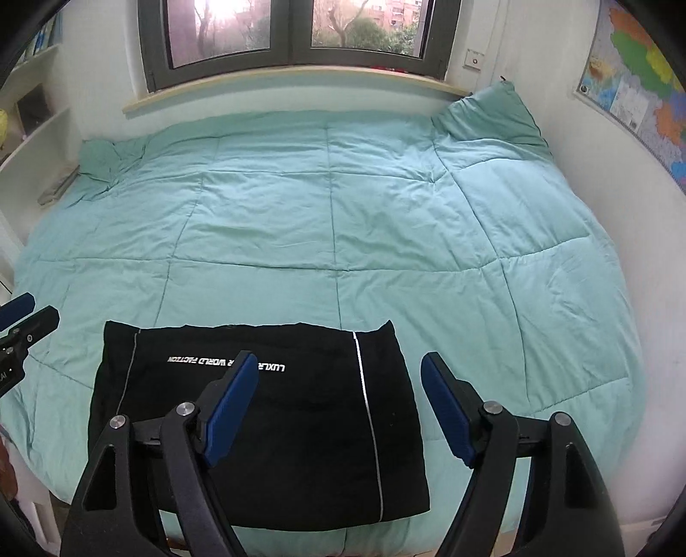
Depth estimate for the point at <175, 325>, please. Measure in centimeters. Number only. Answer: 40.2
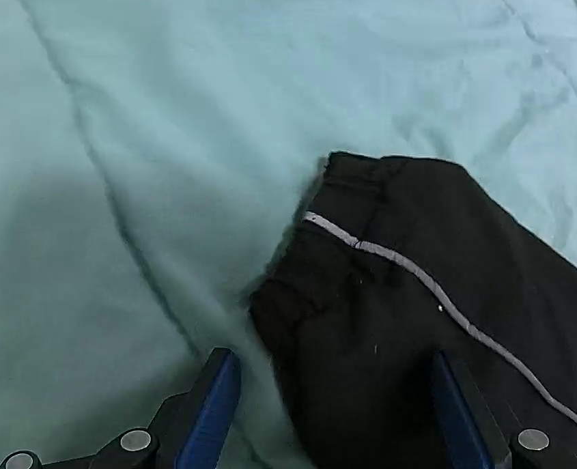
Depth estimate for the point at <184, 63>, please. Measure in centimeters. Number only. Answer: 12.7
